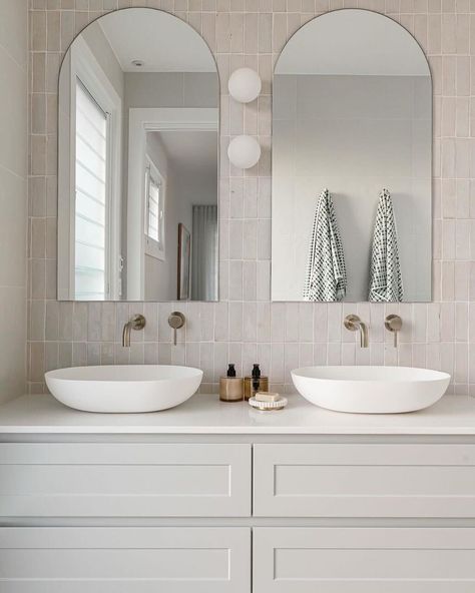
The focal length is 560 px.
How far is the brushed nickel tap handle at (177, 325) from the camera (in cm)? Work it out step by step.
Edge pixels: (169, 315), (176, 344)
Physical size ≈ 11.3 cm
Size in pixels = sqrt((176 - 169)^2 + (344 - 315)^2) = 30 px
Distance from the camera = focal length * physical size / size in pixels = 560 * 11.3 / 30 = 210.9 cm
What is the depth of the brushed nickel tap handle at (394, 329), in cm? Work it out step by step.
Edge pixels: (401, 318), (393, 346)
Physical size ≈ 11.1 cm
Size in pixels = sqrt((401 - 393)^2 + (346 - 318)^2) = 29 px
Distance from the camera = focal length * physical size / size in pixels = 560 * 11.1 / 29 = 214.3 cm
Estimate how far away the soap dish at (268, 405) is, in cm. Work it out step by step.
Edge pixels: (248, 404), (287, 404)
Physical size ≈ 12.4 cm
Size in pixels = 287 - 248 = 39 px
Distance from the camera = focal length * physical size / size in pixels = 560 * 12.4 / 39 = 178.1 cm
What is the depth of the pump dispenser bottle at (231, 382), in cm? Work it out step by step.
Edge pixels: (231, 363), (231, 402)
Physical size ≈ 13.7 cm
Size in pixels = 402 - 363 = 39 px
Distance from the camera = focal length * physical size / size in pixels = 560 * 13.7 / 39 = 196.7 cm
